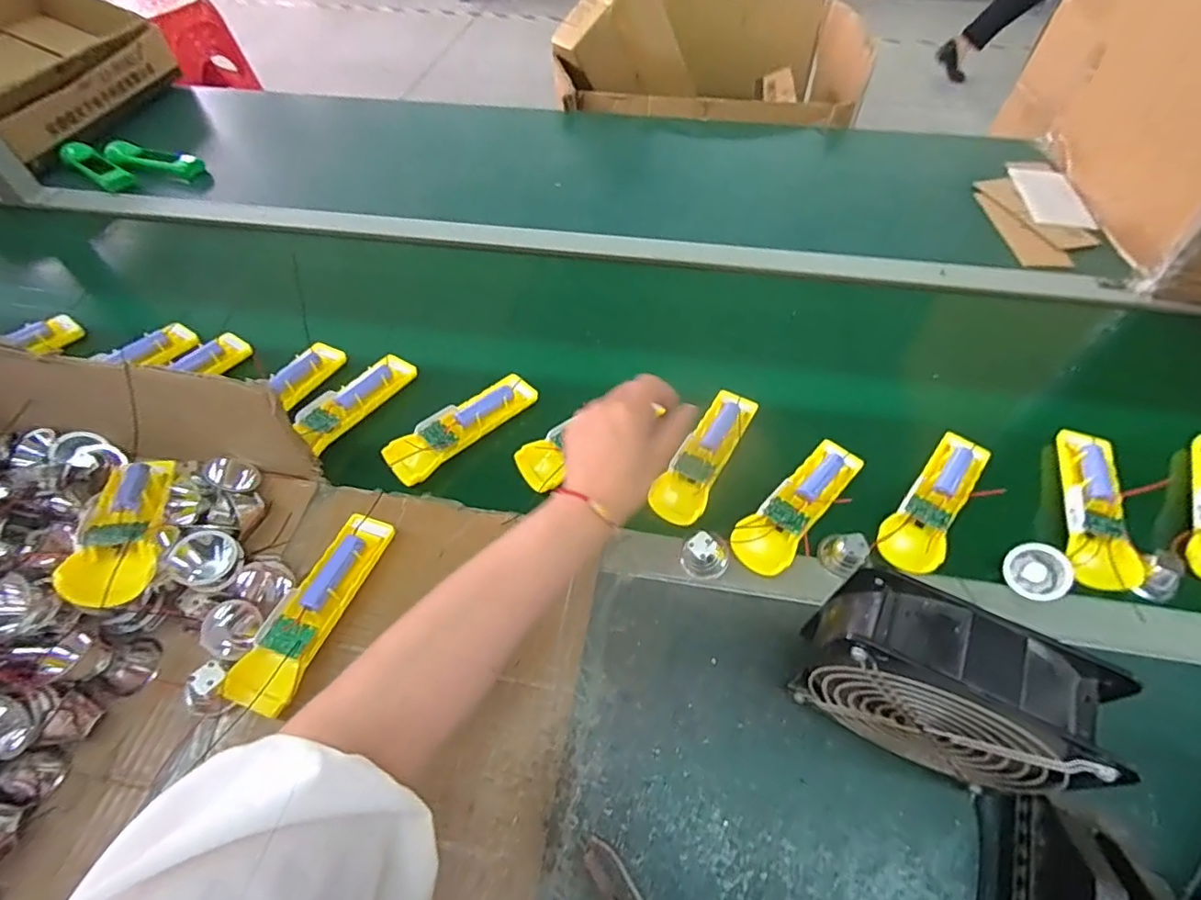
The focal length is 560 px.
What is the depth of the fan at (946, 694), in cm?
36.5
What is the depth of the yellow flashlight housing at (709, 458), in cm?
55.4
